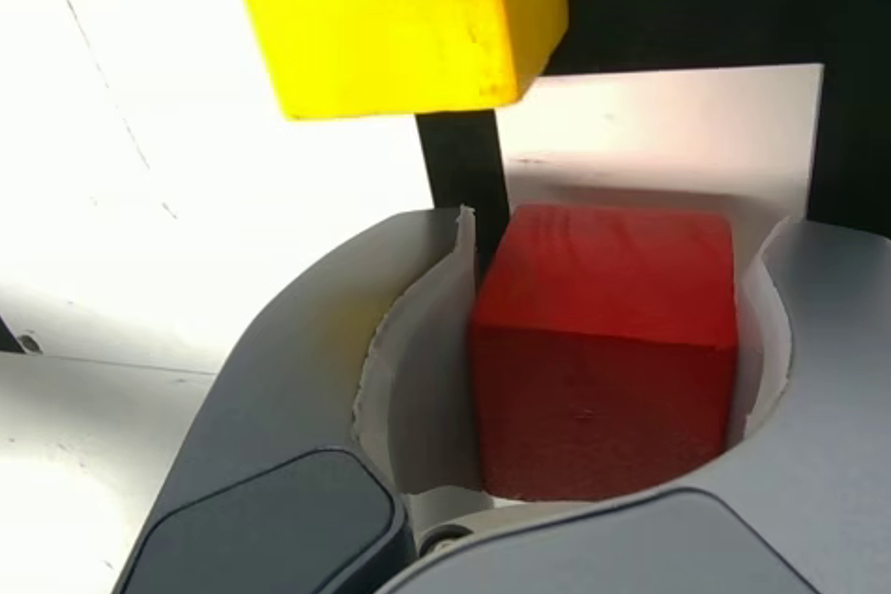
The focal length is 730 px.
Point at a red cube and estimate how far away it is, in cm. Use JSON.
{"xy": [605, 311], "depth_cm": 11.4}
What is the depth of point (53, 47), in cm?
17.4
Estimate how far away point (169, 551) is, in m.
0.07
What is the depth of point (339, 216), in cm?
18.0
